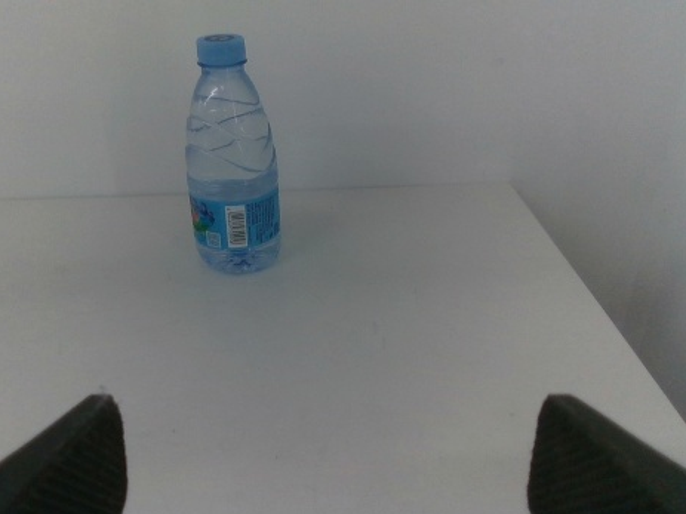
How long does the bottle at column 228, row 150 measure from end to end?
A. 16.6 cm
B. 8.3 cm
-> A
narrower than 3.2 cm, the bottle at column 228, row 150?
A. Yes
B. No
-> B
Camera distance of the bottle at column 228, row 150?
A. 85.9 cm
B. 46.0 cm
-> B
